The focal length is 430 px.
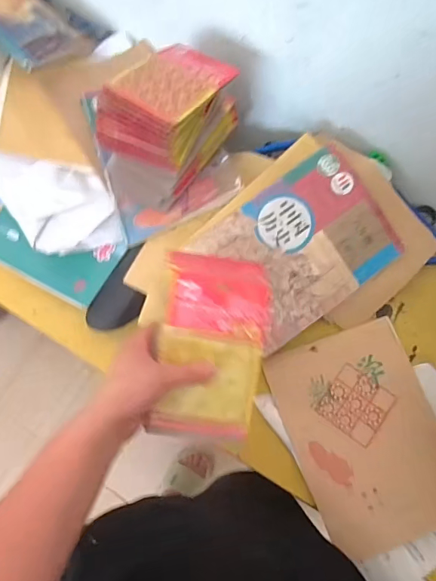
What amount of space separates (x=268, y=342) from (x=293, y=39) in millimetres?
395

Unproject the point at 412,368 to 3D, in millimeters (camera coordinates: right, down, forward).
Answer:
(262, 105, 581)

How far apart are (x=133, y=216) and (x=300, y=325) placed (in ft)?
0.918

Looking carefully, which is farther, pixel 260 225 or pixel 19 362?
pixel 19 362

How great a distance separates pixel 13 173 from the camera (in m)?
0.623

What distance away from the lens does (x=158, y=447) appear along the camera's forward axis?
1.217m

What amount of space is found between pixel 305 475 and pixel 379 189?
384 mm

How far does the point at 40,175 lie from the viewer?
0.634 m

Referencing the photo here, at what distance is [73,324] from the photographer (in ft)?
2.029

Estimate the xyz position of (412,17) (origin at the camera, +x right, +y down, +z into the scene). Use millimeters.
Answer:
(208, -291, 459)

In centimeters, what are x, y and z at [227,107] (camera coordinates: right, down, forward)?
(1.3, -26.1, 61.4)

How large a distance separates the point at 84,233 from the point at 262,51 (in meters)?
0.359

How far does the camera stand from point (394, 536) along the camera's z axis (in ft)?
1.669

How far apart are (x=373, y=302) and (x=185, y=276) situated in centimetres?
30.7

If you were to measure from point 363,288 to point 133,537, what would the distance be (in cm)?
42.5

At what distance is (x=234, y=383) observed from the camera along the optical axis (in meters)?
0.421

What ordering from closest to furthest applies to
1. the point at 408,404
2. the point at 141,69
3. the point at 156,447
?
1. the point at 141,69
2. the point at 408,404
3. the point at 156,447

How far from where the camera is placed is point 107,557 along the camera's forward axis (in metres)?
0.473

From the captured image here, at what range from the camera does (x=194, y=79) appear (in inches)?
20.26

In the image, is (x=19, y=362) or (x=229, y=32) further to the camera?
(x=19, y=362)

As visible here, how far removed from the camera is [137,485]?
46.45 inches

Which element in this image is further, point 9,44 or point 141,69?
point 9,44

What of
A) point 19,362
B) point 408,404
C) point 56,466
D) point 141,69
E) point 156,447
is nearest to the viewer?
point 56,466
